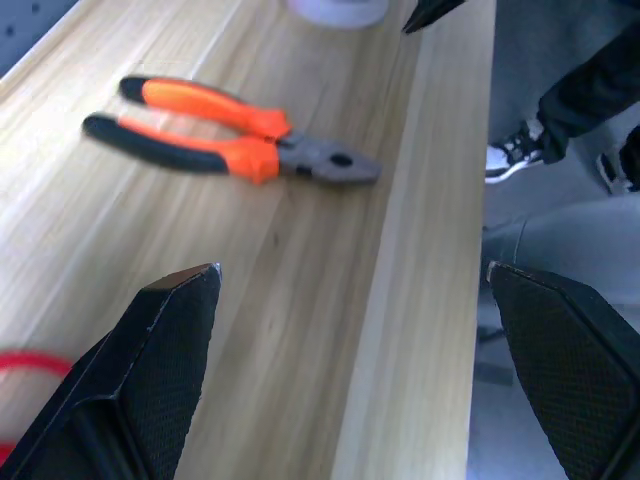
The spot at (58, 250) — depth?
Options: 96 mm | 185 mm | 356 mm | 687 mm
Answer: 185 mm
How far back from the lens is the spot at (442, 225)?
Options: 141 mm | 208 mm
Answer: 208 mm
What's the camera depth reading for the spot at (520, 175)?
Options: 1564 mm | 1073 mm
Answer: 1073 mm
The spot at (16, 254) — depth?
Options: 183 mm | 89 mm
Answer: 183 mm
